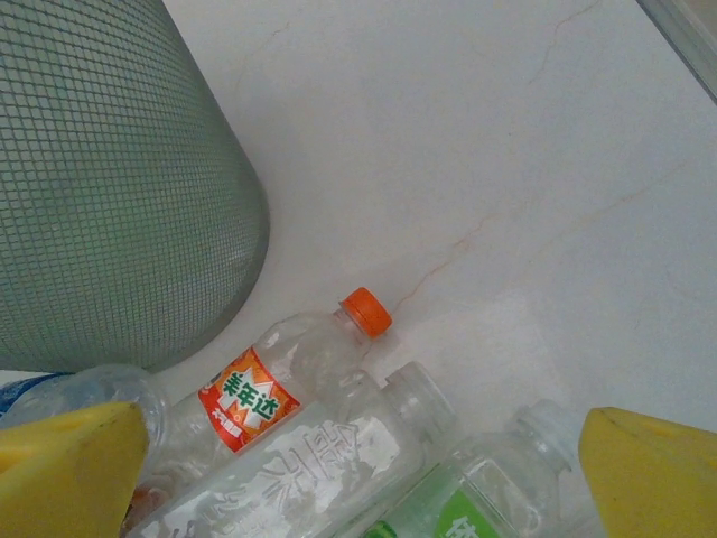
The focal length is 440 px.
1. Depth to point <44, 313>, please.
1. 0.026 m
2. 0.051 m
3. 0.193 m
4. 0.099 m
3
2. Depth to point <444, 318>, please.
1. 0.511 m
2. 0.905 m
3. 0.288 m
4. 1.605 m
3
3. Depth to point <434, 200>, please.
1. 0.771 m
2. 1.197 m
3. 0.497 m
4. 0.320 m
4
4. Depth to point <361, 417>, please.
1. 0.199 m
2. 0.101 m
1
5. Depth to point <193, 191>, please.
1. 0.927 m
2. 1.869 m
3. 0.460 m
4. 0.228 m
4
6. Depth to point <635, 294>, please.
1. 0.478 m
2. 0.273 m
2
